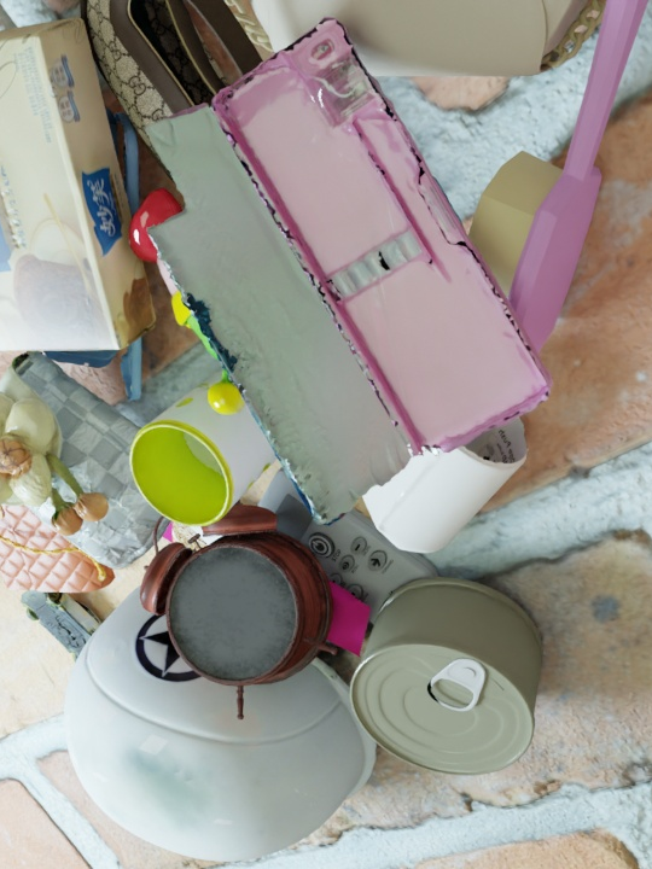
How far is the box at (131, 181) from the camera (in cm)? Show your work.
Edge pixels: (126, 117), (126, 400)
Actual span ≈ 20.7 cm
Apparent span = 400 - 117 = 283 px
Focal length ≈ 1110 px
Depth = focal length × actual span / apparent span = 1110 × 20.7 / 283 = 81.2 cm
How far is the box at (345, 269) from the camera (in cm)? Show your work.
Edge pixels: (239, 79), (454, 448)
Actual span ≈ 22.7 cm
Apparent span = √((454 - 239)² + (448 - 79)²) = 427 px
Depth = focal length × actual span / apparent span = 1110 × 22.7 / 427 = 59.0 cm
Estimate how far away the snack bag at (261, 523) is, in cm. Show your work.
Edge pixels: (223, 518), (361, 651)
Actual span ≈ 15.3 cm
Apparent span = √((361 - 223)² + (651 - 518)²) = 192 px
Depth = focal length × actual span / apparent span = 1110 × 15.3 / 192 = 88.5 cm
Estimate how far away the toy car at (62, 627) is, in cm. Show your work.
Edge pixels: (23, 593), (83, 648)
Actual span ≈ 7.7 cm
Apparent span = √((83 - 23)² + (648 - 593)²) = 81 px
Depth = focal length × actual span / apparent span = 1110 × 7.7 / 81 = 105.5 cm
